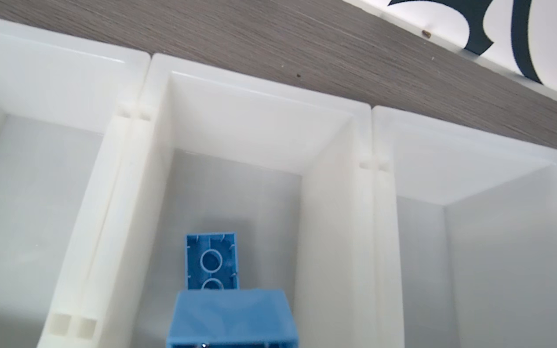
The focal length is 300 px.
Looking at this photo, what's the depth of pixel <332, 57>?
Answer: Close to 12.0 in.
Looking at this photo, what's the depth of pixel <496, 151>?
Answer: Close to 7.5 in.
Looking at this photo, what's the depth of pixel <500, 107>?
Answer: Close to 13.6 in.
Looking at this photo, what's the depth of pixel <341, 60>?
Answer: Close to 12.0 in.
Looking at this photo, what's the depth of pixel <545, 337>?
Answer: Close to 7.0 in.
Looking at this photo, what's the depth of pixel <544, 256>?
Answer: Close to 7.5 in.
